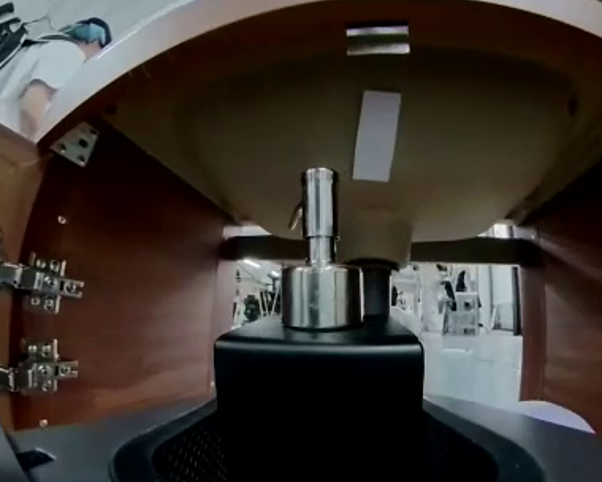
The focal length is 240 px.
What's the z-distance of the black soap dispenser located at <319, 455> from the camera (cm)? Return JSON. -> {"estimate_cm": 6.6}
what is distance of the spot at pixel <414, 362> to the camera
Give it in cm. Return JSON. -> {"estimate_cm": 6.9}
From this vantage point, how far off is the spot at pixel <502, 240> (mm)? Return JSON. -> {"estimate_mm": 329}
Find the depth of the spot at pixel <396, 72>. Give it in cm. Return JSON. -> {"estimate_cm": 12.5}
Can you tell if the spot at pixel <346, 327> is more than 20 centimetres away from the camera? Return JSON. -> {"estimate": false}
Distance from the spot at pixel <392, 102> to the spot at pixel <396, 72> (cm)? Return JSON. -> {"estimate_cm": 1.9}
